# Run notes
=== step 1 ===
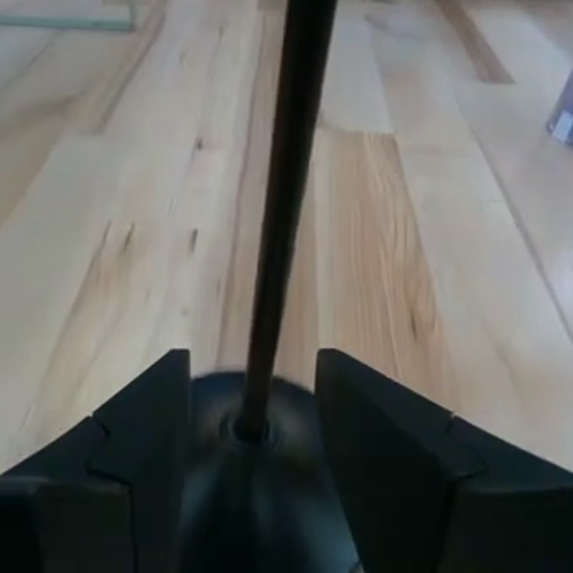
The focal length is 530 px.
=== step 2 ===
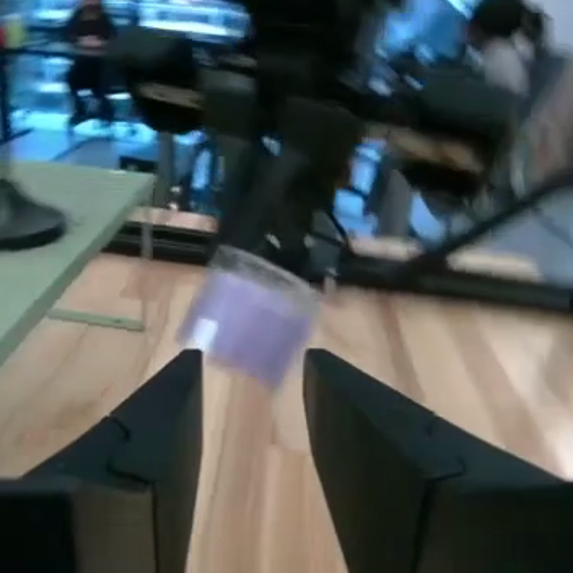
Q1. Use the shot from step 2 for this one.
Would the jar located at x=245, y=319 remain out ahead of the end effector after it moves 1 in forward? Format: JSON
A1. {"result": true}

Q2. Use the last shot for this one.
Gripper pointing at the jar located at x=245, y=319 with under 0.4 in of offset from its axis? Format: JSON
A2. {"result": false}

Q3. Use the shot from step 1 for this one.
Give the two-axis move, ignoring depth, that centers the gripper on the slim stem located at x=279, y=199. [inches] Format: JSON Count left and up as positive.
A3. {"left_in": 0.0, "up_in": 1.6}

